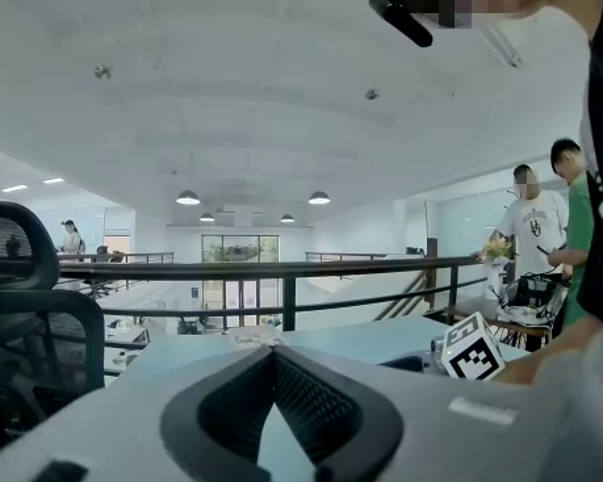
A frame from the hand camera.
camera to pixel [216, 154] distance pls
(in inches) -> It's about 169.1 in away.
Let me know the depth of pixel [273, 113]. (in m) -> It's about 3.315 m away.
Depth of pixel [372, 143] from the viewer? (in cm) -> Maybe 444.3 cm.
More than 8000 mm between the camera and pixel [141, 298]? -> Nope.
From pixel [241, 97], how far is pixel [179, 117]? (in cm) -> That's roughly 125.5 cm.
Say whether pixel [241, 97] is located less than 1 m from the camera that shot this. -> Nope.
